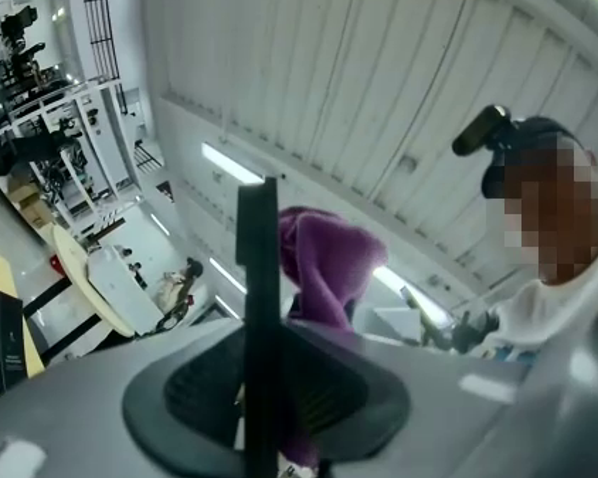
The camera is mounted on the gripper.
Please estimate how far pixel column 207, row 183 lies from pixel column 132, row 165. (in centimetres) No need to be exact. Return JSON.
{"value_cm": 129}

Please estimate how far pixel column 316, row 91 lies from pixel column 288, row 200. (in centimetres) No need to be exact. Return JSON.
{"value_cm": 128}

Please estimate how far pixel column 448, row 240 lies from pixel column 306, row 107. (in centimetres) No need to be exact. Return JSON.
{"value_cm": 167}

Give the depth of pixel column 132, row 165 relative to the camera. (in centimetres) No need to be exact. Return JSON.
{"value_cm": 236}

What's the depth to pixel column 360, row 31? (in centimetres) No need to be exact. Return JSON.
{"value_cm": 111}

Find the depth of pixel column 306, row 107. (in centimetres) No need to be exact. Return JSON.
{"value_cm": 170}

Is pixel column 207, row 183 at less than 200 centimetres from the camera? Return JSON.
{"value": false}

